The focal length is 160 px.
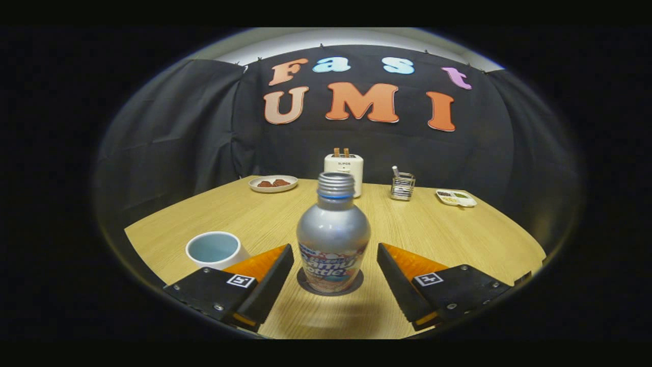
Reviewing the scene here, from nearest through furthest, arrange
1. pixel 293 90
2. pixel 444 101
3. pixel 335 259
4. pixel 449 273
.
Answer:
pixel 449 273 → pixel 335 259 → pixel 444 101 → pixel 293 90

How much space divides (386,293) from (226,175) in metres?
1.246

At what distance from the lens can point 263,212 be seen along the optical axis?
1.543 feet

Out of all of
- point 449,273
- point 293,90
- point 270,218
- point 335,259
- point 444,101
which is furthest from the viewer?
point 293,90

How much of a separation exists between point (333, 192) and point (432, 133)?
833 millimetres

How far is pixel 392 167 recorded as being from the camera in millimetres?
537

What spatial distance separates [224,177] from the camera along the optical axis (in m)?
1.037

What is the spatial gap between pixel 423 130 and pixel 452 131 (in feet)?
0.599

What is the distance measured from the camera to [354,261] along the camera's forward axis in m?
0.144

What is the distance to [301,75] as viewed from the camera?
0.821 m

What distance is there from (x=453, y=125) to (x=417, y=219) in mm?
672

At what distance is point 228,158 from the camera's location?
103.1cm

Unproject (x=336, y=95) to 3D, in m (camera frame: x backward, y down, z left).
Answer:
(-0.793, -0.592, -0.035)

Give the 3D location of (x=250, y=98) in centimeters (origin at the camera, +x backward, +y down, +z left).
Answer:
(-94.3, -74.9, 60.1)

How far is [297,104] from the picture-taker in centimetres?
87.9

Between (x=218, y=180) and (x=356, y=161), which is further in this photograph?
(x=218, y=180)

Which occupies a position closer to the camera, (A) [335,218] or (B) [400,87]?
(A) [335,218]

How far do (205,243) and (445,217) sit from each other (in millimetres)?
589

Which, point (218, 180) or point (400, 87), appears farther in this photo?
point (218, 180)

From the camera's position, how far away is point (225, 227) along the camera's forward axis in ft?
1.164

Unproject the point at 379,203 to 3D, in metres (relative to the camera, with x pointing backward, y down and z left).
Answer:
(-0.563, 0.071, -0.172)

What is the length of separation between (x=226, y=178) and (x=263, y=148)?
396 mm

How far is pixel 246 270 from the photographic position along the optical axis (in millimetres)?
90
